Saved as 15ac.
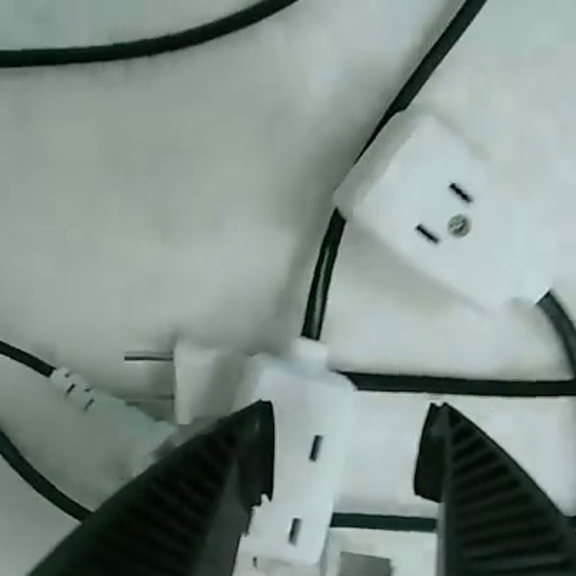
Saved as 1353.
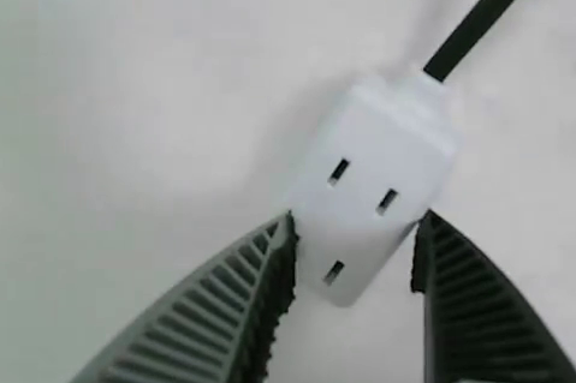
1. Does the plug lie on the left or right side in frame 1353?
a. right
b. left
a.
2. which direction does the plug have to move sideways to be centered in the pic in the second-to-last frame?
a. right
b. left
b.
